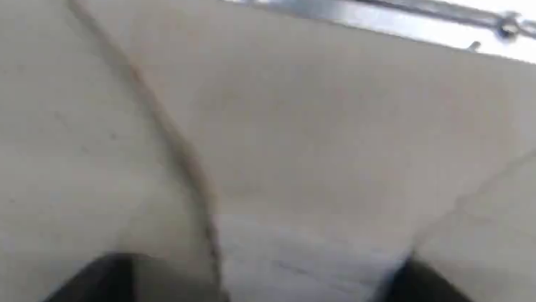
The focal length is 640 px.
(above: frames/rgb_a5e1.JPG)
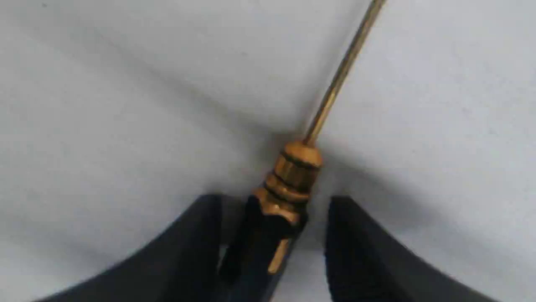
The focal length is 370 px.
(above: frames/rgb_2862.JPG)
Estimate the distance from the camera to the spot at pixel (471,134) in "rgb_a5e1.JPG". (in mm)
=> 109 millimeters
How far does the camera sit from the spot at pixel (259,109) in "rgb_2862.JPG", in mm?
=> 107 millimeters
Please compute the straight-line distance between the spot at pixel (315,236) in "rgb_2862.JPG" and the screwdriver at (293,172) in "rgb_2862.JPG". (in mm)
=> 30 millimeters
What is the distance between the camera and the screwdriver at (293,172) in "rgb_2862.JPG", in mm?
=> 100 millimeters
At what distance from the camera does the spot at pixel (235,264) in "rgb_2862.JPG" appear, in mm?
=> 106 millimeters
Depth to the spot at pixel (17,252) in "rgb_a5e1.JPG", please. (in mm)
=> 109 millimeters
